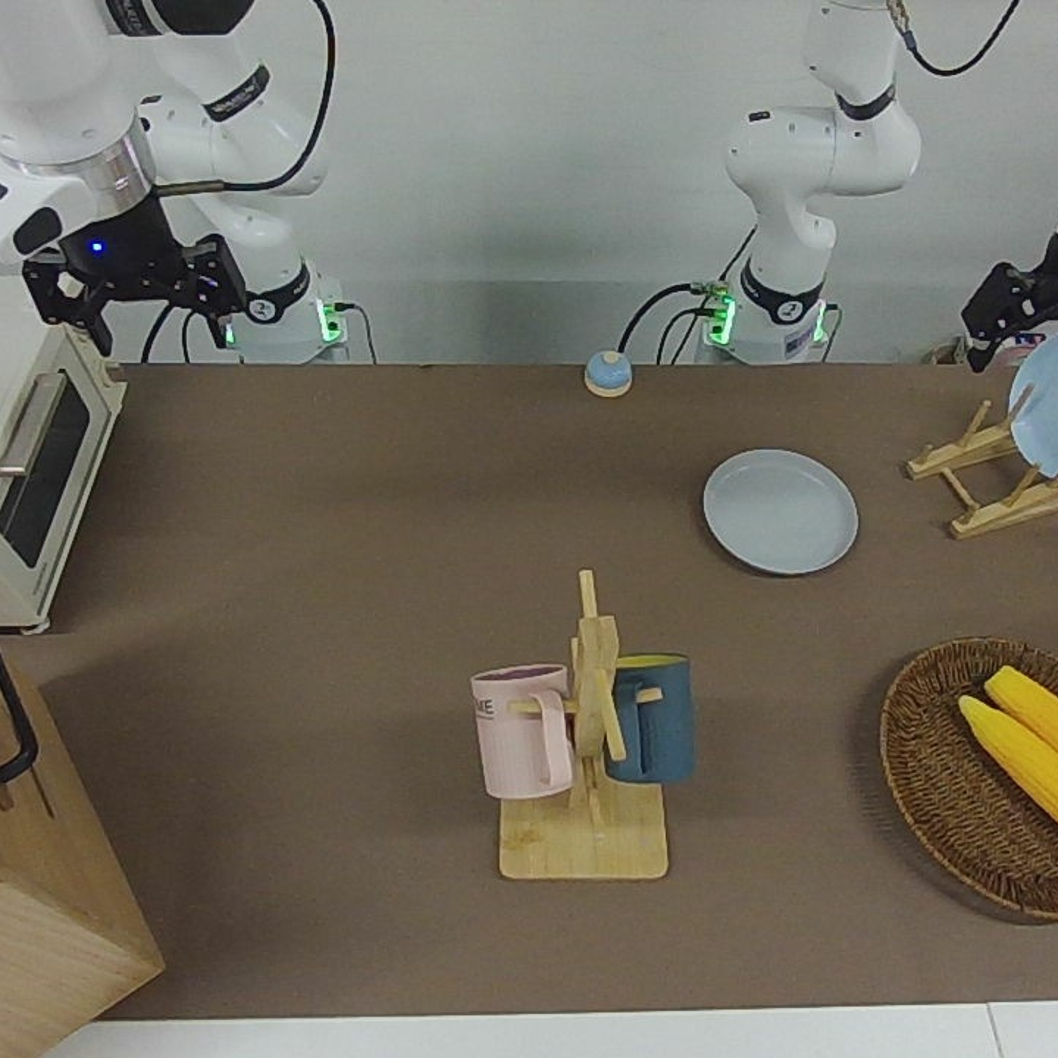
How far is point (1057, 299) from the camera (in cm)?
72.4
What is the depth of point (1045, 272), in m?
0.712
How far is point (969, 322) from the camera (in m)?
0.759
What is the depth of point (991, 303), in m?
0.731
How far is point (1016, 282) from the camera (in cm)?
71.0
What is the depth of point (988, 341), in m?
0.767
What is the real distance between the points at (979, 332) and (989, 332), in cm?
1.6
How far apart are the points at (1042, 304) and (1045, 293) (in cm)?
1.3
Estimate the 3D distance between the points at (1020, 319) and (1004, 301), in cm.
3.2
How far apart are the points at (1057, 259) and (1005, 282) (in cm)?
3.8
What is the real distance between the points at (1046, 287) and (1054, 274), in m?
0.013
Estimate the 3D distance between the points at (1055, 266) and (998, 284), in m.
0.041
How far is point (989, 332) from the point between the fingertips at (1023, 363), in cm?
7.3
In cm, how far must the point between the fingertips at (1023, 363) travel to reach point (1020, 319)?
7.8
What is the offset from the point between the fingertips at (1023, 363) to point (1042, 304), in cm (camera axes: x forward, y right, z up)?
-7.6, -2.5, 3.4
